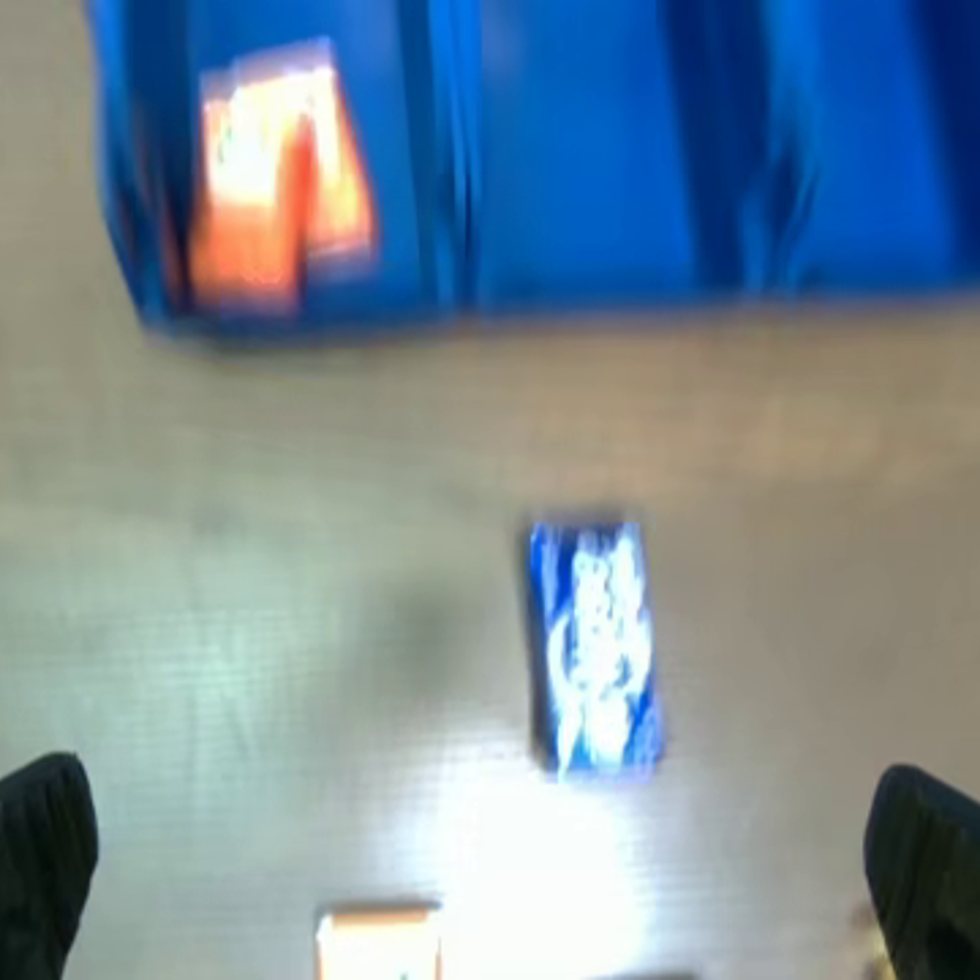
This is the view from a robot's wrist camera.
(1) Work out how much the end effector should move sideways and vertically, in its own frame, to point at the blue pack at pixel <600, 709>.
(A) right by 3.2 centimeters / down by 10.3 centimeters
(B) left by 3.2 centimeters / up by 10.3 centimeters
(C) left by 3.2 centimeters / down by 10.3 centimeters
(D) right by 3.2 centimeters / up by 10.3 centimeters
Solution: (A) right by 3.2 centimeters / down by 10.3 centimeters
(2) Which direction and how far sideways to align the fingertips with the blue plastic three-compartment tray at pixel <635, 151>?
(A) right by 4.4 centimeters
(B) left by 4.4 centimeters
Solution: (A) right by 4.4 centimeters
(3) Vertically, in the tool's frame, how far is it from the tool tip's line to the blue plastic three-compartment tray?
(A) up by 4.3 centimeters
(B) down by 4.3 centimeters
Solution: (A) up by 4.3 centimeters
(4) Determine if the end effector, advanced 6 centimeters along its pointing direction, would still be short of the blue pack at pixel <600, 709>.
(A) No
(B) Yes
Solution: (B) Yes
